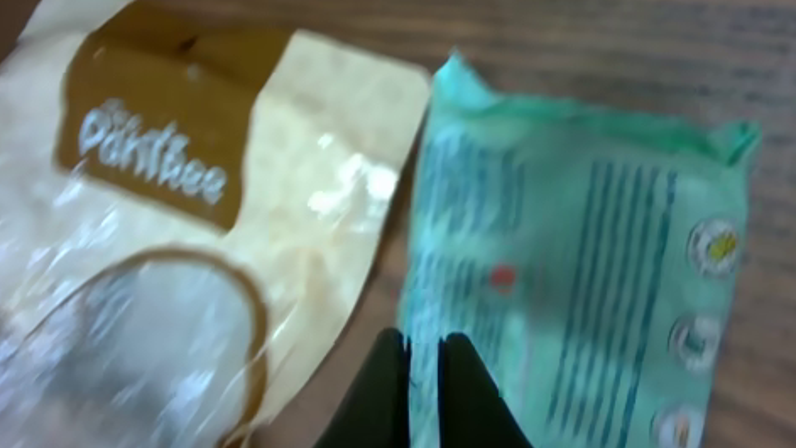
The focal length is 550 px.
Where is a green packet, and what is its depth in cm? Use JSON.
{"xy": [582, 278], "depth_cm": 11.7}
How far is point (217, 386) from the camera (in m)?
0.155
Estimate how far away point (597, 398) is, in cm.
11.5
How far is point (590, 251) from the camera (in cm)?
11.6
